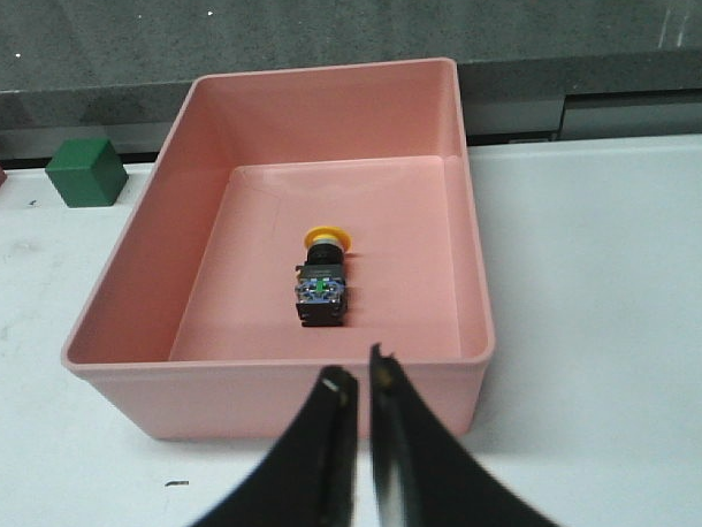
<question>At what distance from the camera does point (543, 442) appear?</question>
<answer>36.4 cm.</answer>
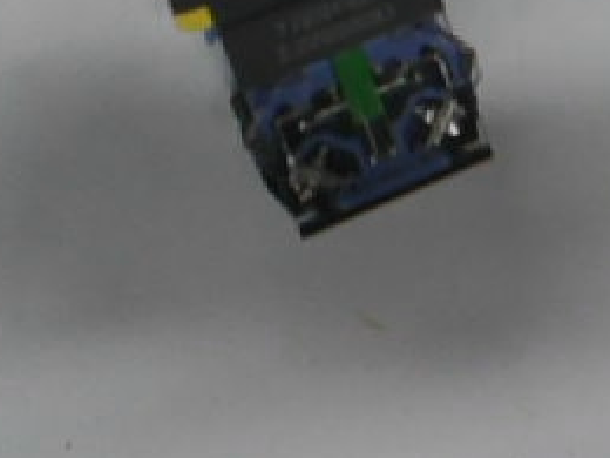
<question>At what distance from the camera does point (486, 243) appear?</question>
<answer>20.7 cm.</answer>
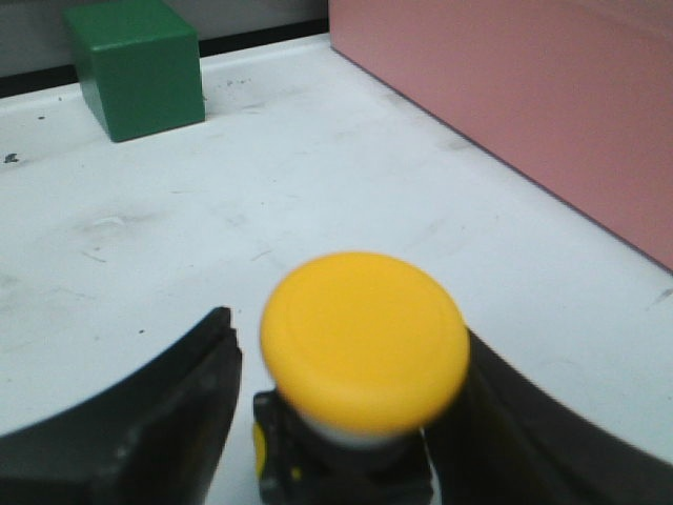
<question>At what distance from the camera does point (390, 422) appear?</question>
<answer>8.4 cm.</answer>
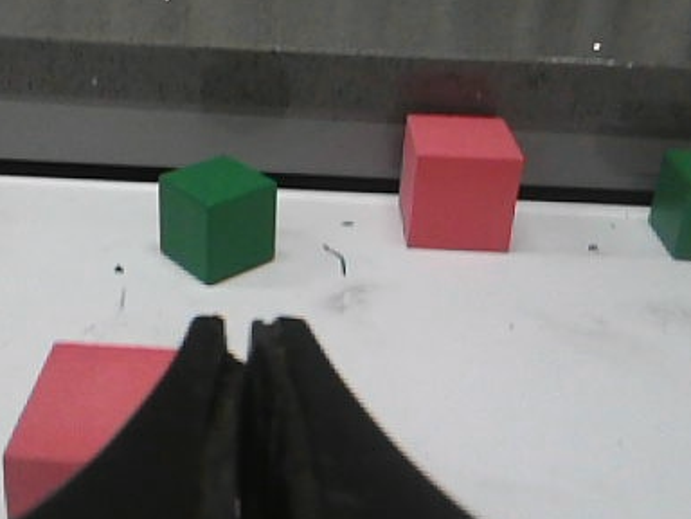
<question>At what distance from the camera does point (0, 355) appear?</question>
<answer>40.9 cm.</answer>
